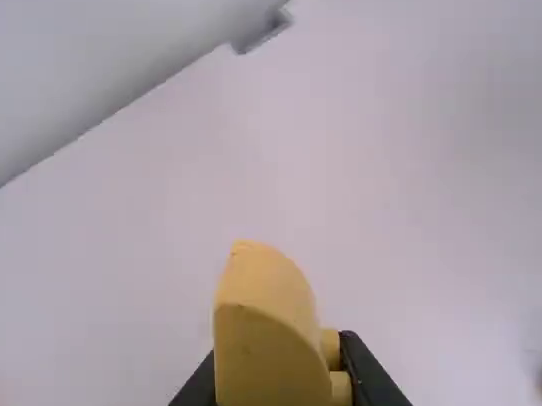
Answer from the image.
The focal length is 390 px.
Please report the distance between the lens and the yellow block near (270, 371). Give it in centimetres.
6.7 cm from the camera.

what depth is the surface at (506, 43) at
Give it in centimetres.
33.2 cm or so.

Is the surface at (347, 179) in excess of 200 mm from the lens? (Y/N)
Y.

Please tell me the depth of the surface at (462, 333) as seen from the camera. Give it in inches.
Looks like 9.6 in.

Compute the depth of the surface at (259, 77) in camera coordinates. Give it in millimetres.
Maybe 379 mm.

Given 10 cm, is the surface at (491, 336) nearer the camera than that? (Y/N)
N.

